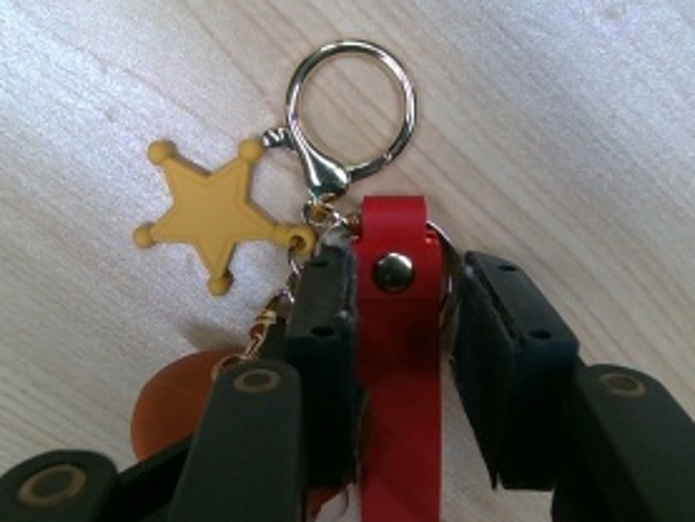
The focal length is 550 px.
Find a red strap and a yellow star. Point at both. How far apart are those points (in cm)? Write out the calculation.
Red strap: pixel (397, 370), depth ≈ 9.1 cm
Yellow star: pixel (214, 219), depth ≈ 10.3 cm
Difference in the image plane ≈ 4.3 cm
Depth difference = 10.3 − 9.1 = 1.2 cm
Distance = √(difference in the image plane² + depth difference²) = √(4.3² + 1.2²) = 4.5 cm
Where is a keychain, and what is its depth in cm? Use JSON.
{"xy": [397, 247], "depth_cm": 8.6}
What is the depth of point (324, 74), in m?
0.10
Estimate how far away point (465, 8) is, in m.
0.09
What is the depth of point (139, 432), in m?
0.09
